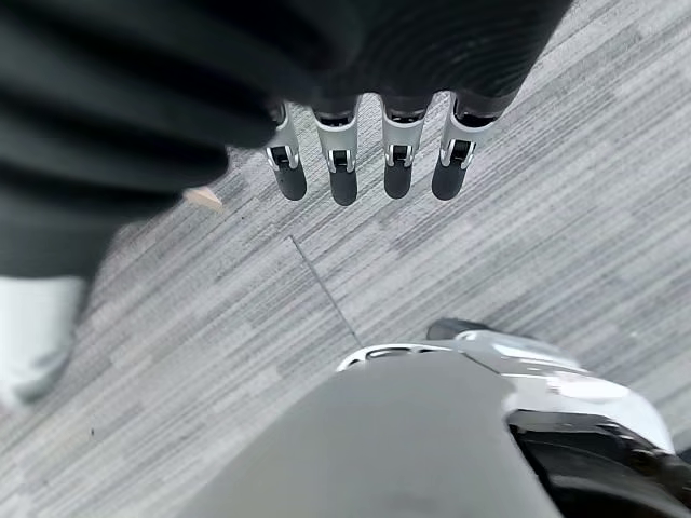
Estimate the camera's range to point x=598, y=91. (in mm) ~530 mm
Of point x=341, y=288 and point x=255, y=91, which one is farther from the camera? Point x=341, y=288
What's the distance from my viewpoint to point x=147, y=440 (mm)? ~803 mm
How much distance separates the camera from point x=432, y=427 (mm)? ~99 mm
